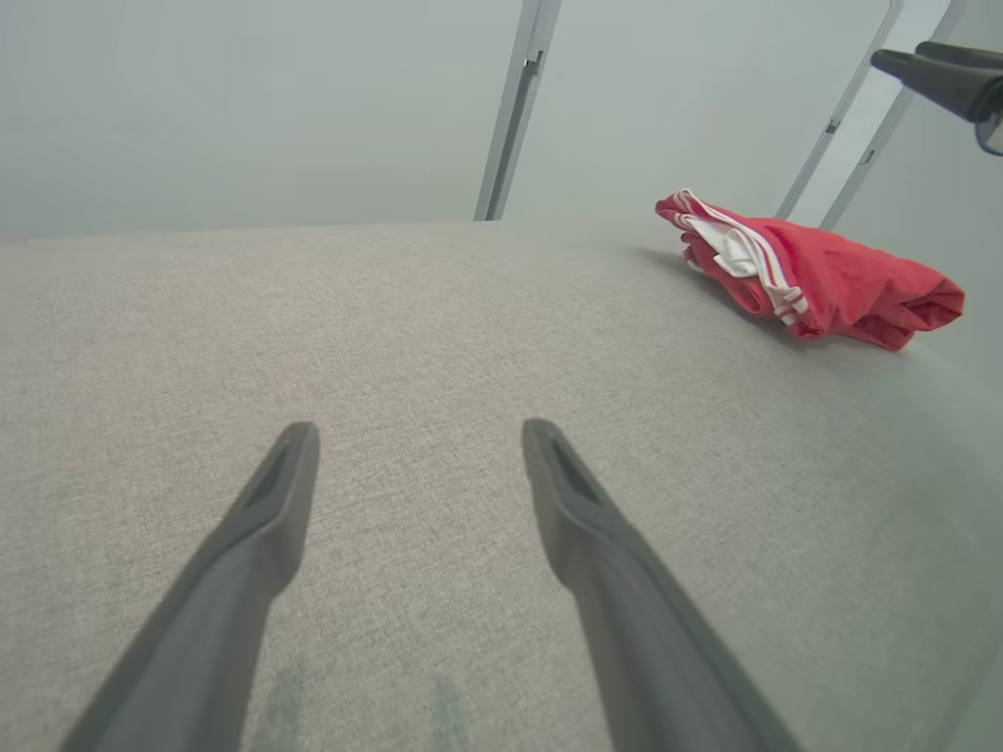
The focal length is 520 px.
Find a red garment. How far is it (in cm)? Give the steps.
Position in the image: (808, 278)
Opposite edges: (687, 247), (944, 324)
Size in pixels = √((944 - 687)² + (324 - 247)²) = 268 px
Real size ≈ 22.2 cm
Distance from the camera = focal length × real size / size in pixels = 520 × 22.2 / 268 = 43.1 cm
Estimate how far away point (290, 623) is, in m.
0.16
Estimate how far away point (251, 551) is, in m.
0.07
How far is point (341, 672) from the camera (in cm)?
15.3
